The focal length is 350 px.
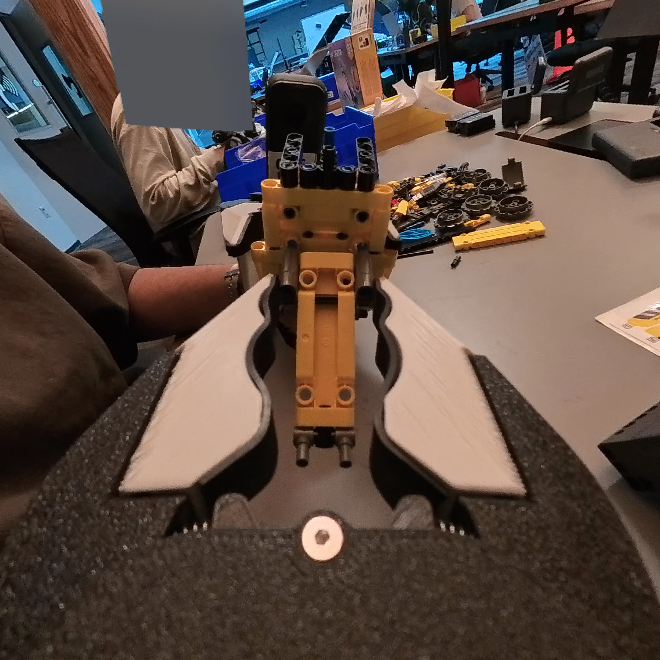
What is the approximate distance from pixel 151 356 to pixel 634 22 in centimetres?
60.2

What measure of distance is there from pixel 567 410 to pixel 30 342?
0.376 metres

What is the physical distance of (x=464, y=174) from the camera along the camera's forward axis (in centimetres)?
49.5

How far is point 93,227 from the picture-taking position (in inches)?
160.88

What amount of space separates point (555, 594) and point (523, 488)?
17mm

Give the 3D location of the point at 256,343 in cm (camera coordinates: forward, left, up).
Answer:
(9.9, 2.0, -0.3)

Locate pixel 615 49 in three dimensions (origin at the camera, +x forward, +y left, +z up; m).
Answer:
(1.869, -1.582, 1.556)

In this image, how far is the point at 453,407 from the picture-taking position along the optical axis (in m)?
0.079

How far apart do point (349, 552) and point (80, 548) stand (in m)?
0.041

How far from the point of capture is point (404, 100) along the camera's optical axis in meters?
0.770

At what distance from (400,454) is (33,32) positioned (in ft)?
18.901

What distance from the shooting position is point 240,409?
7.8 cm

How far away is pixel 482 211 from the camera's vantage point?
16.43 inches

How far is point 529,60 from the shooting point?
2775 mm

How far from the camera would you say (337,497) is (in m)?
0.222

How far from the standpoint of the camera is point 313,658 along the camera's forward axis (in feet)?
0.142

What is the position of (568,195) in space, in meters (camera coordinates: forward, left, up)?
(0.403, -0.279, 0.158)
